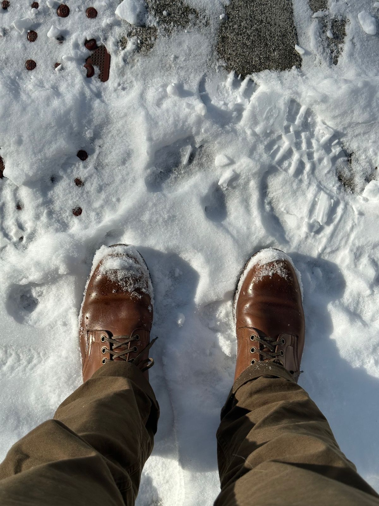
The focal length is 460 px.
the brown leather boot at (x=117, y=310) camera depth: 27 in.
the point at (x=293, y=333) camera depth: 27 in.
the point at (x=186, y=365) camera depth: 27 in.
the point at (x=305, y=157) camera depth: 28 in.
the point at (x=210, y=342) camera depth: 28 in.
